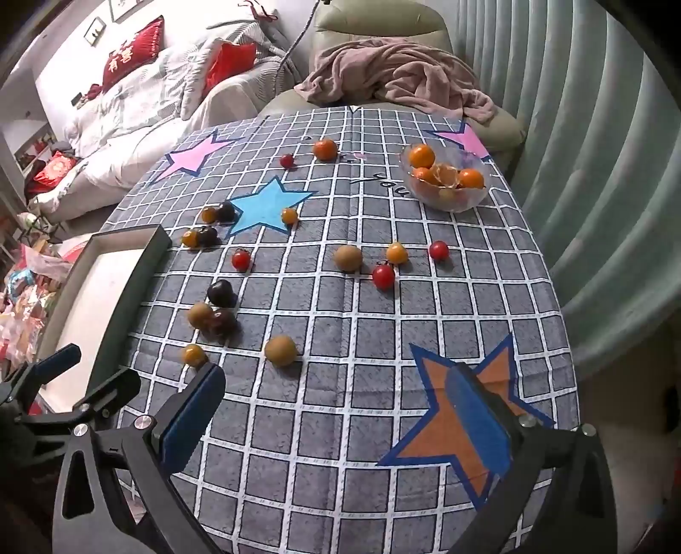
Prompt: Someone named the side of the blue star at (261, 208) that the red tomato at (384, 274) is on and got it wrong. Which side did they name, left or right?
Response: Left

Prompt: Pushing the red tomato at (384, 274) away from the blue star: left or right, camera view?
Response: Right

